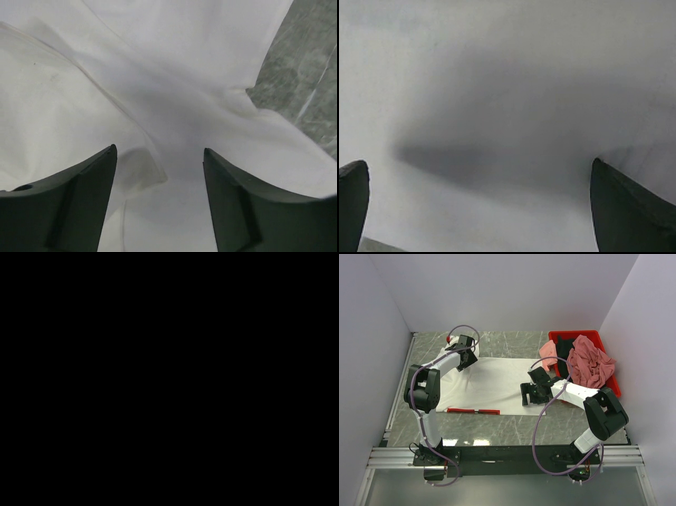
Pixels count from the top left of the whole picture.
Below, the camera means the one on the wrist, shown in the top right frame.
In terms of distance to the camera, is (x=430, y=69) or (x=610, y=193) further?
(x=430, y=69)

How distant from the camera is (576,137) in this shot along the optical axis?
0.15 metres

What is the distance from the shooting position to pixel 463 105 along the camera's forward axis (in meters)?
0.15

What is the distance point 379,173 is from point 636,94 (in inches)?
3.97

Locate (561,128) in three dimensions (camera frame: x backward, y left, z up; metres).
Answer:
(-0.146, -0.018, -0.001)

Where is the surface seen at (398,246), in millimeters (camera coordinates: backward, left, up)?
(-189, 47, -52)

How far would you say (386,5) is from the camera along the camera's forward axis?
13.6 cm

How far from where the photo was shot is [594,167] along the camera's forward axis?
0.466ft

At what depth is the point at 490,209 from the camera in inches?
6.66

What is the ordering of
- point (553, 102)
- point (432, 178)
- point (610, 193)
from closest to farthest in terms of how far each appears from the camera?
point (610, 193)
point (553, 102)
point (432, 178)

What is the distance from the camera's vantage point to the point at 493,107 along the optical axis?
14.7 centimetres

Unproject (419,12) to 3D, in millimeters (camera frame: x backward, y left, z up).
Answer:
(-135, 27, 35)

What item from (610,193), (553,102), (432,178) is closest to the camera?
(610,193)

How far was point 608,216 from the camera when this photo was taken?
12.4 centimetres

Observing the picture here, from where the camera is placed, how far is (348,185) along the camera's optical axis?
0.417 ft

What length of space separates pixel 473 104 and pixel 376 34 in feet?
0.13

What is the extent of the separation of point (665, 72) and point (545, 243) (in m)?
0.08

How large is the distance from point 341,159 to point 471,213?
5.6 cm

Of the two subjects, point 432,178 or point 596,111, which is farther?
point 432,178

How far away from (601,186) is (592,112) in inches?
0.95

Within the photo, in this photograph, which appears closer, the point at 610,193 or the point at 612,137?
the point at 610,193

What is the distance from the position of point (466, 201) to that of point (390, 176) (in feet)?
0.10

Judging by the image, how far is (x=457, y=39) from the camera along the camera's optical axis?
13.7cm
